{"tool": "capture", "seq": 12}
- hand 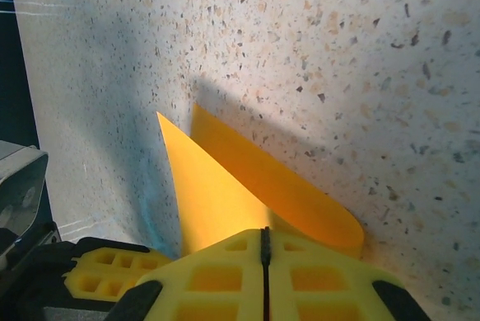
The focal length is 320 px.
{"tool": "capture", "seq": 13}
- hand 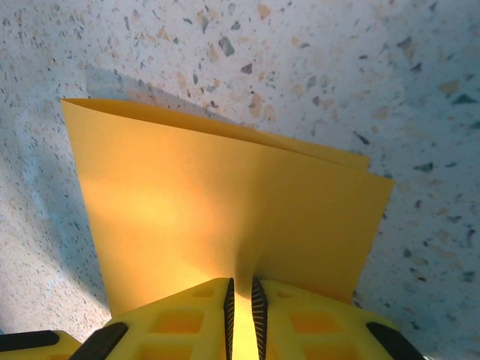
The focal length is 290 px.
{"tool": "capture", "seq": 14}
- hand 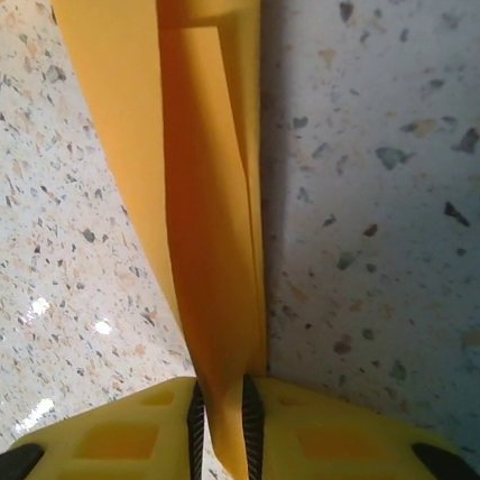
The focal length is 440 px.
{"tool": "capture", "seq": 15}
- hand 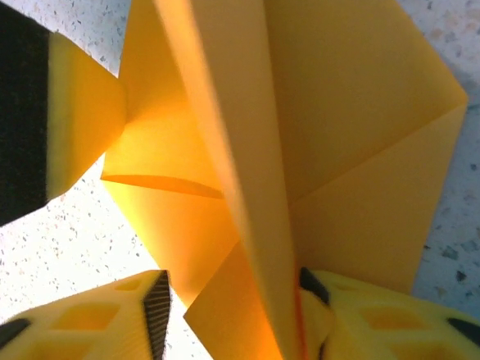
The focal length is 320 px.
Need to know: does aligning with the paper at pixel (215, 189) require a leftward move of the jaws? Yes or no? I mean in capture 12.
Yes.
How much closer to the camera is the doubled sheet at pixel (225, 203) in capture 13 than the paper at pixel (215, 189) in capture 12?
4.1 cm.
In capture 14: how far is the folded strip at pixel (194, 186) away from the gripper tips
4.6 cm.
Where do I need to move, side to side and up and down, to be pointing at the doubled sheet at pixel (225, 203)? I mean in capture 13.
Left: 0.6 cm; up: 3.0 cm.
